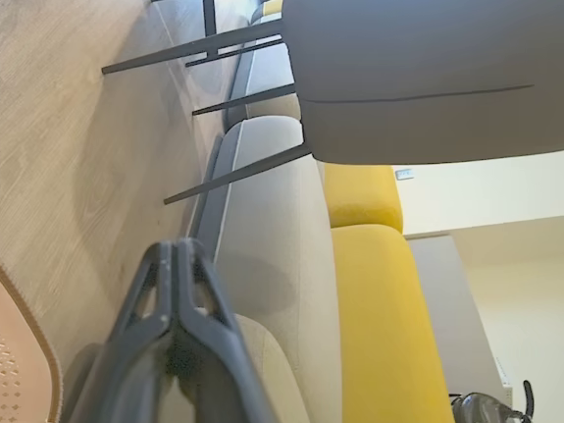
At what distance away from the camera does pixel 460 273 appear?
8.307 feet

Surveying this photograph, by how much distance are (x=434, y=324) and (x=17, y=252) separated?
203.7 cm

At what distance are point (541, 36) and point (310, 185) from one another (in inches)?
33.77

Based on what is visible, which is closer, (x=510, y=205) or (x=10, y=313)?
(x=10, y=313)

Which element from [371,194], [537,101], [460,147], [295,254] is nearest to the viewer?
[537,101]

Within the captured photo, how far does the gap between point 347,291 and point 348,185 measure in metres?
0.630

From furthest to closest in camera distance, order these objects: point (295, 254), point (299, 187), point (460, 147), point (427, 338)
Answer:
point (427, 338), point (299, 187), point (295, 254), point (460, 147)

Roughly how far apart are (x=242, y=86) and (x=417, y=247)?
4.202 ft

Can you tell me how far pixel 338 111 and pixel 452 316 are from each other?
1.587 m

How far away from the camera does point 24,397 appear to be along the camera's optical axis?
0.493m

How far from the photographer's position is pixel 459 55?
0.923 metres

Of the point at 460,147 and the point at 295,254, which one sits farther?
the point at 295,254

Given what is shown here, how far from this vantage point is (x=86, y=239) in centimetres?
86.0

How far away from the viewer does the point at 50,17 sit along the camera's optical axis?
83.6cm

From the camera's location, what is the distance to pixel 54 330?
729 mm

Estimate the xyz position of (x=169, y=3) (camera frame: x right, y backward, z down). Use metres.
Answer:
(-0.367, -1.503, -0.688)

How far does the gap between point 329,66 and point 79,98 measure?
51.4 centimetres

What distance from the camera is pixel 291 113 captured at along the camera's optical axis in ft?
6.437

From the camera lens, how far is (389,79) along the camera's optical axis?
98.5 centimetres

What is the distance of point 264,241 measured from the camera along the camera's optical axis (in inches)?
51.32

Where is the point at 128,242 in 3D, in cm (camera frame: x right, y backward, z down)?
(-33.8, -102.1, 7.0)

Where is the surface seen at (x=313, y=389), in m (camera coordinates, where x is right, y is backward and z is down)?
(0.062, -1.065, 0.379)

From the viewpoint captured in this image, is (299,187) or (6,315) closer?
(6,315)
